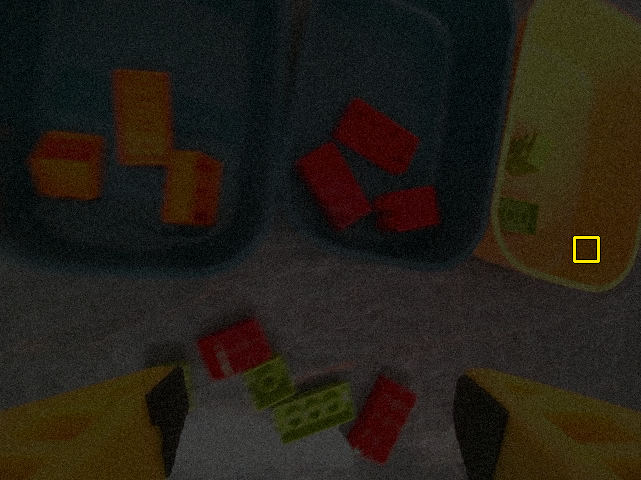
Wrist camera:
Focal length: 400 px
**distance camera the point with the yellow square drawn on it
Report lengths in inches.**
around 15.1 inches

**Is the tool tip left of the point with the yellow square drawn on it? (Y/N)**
Y

